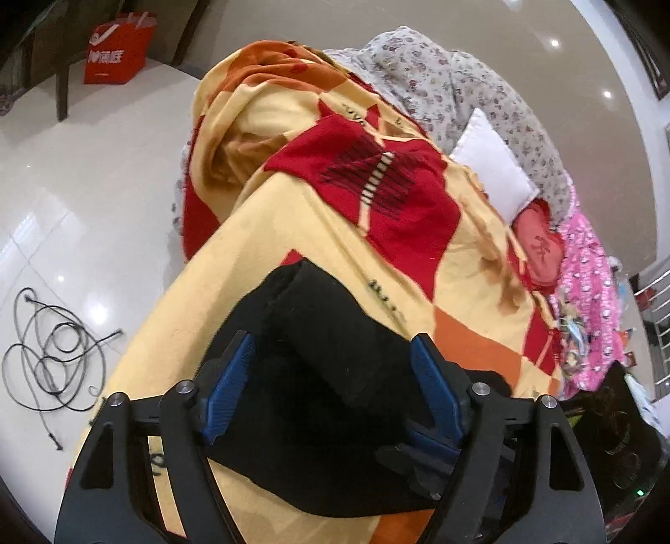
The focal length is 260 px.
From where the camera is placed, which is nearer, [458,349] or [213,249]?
[213,249]

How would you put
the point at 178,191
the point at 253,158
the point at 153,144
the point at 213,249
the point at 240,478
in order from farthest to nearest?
the point at 153,144 → the point at 178,191 → the point at 253,158 → the point at 213,249 → the point at 240,478

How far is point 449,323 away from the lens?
27.4 centimetres

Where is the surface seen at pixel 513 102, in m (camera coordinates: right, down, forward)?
(0.620, -0.589, 0.564)

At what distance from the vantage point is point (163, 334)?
0.122m

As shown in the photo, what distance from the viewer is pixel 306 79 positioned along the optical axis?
31.4cm

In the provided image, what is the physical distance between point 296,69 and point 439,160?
10.03 inches

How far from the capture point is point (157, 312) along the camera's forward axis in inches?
5.02

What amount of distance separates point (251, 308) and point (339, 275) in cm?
9.1

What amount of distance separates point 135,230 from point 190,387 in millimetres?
689

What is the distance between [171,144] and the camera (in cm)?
69.5

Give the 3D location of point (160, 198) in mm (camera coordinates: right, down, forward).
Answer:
(-502, -225, 613)

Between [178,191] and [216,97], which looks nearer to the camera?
[216,97]

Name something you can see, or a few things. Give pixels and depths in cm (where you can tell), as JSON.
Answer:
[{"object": "black cable", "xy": [55, 352]}, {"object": "white pillow", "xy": [494, 168], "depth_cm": 63.7}, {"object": "floral quilt", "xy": [461, 84], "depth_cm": 57.7}, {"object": "black pants", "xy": [331, 377]}]

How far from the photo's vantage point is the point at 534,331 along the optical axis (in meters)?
0.347

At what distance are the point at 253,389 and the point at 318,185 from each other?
0.186 m

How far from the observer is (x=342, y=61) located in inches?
21.81

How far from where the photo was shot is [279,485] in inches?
4.27
